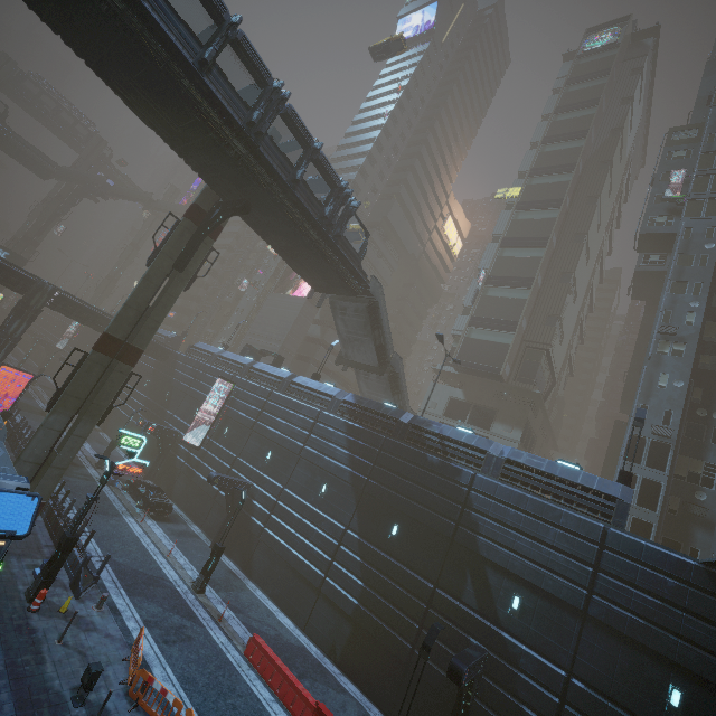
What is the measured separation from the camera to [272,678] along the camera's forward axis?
15156 mm

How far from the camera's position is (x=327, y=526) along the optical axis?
73.2 ft

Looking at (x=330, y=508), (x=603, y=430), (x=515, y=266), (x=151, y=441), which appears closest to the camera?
(x=330, y=508)

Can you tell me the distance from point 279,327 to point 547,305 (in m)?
35.6

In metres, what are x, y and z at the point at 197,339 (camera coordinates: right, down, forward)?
(-28.45, -3.27, 63.44)

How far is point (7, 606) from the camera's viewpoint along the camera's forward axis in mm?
12906

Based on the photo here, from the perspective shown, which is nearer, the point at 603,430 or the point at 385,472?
the point at 385,472

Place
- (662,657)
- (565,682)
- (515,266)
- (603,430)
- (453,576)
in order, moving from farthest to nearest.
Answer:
1. (603,430)
2. (515,266)
3. (453,576)
4. (565,682)
5. (662,657)

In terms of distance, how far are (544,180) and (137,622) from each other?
5852 cm

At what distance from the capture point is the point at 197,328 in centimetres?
6353

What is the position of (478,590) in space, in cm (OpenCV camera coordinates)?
(575, 1109, 1711)

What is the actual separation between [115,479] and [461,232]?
74534 millimetres

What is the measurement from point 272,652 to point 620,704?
13.9 m

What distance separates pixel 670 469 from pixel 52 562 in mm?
38262

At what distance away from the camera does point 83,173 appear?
59.7 metres

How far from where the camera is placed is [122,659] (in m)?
13.0

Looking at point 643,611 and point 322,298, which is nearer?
point 643,611

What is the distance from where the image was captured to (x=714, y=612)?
13.1 meters

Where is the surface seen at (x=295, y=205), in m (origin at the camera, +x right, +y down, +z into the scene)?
(-3.48, -8.55, 20.05)

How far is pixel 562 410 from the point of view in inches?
2143

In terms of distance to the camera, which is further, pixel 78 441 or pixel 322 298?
pixel 322 298

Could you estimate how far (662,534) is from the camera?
85.0 ft

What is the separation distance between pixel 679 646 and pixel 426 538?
1019cm
